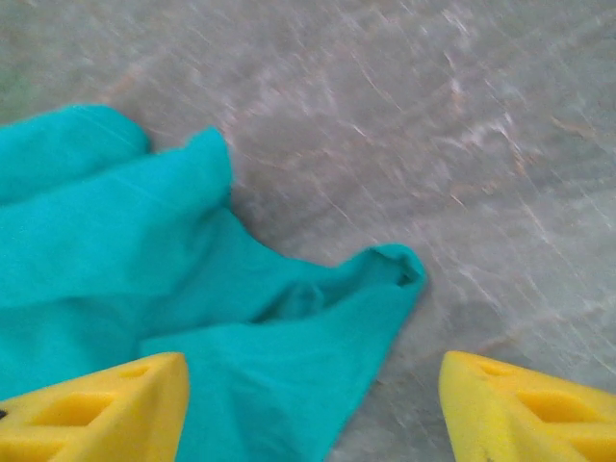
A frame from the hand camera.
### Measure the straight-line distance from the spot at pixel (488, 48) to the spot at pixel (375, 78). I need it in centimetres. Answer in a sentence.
That's roughly 6 centimeters.

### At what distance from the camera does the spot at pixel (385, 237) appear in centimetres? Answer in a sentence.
Its depth is about 19 centimeters.

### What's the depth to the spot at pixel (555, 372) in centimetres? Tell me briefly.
Estimated at 15 centimeters.

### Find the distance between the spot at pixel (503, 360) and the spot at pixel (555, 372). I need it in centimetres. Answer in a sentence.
My estimate is 2 centimeters.

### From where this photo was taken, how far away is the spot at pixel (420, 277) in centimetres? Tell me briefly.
Roughly 17 centimeters.

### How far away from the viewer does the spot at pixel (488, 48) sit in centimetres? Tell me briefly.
Roughly 19 centimeters from the viewpoint.

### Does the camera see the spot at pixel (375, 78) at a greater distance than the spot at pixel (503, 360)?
Yes

